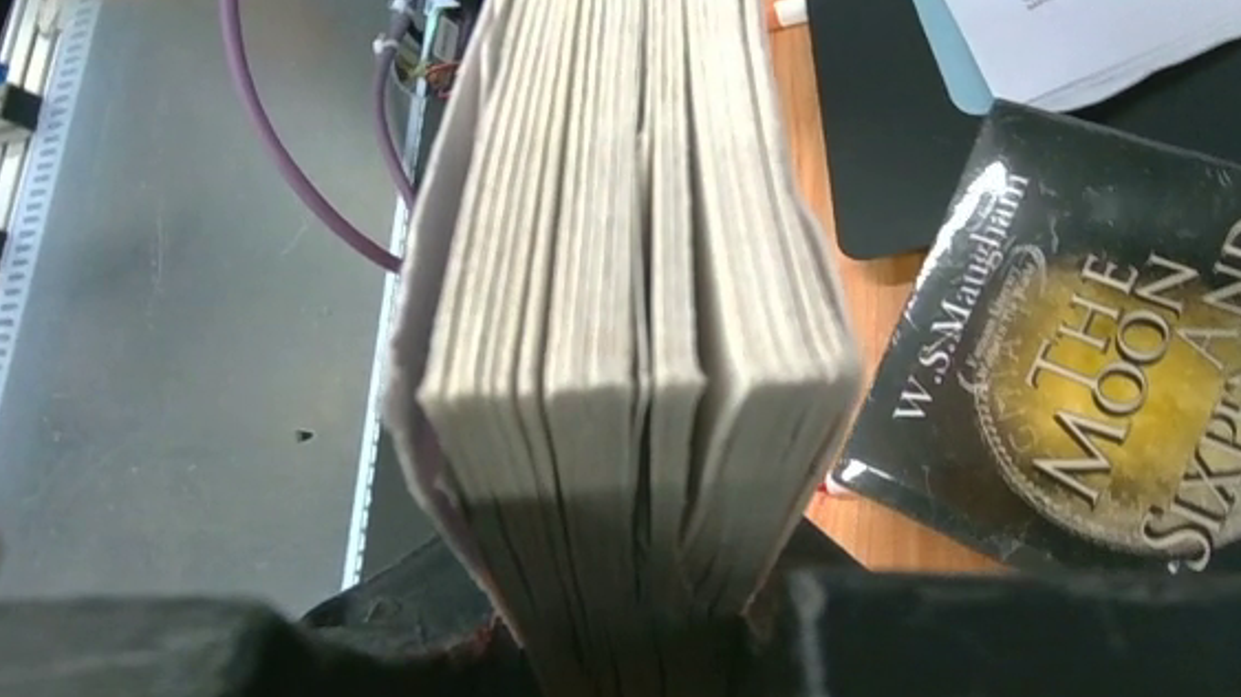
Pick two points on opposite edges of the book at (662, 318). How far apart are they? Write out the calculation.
Physical size ≈ 3.0 cm
Opposite edges: (403, 275), (853, 351)
Apparent size = √((853 - 403)² + (351 - 275)²) = 456 px
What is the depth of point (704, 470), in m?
0.061
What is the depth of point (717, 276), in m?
0.061
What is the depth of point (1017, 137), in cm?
33.4
